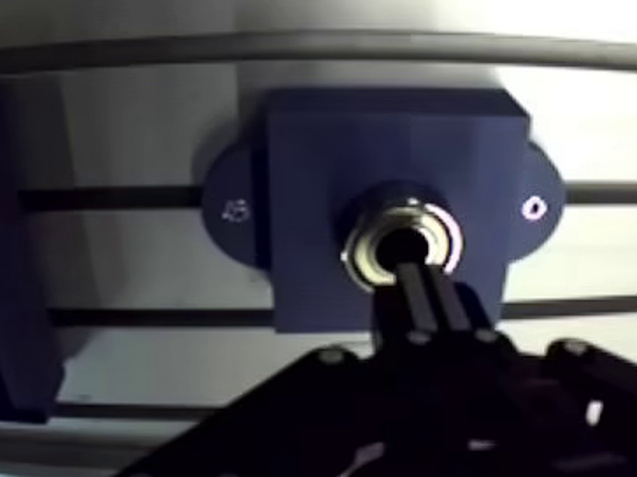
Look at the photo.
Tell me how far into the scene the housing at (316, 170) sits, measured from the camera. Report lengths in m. 0.189 metres
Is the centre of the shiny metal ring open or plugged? Open, with a dark hole
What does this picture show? A black gripper is reaching toward a shiny metal ring set in a dark blue block, which is mounted on a pale surface crossed by dark grooves.
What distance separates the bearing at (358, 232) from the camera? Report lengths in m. 0.191 metres
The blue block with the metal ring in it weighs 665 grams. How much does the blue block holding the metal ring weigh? 665 grams
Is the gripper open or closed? The gripper's fingers are closed together.
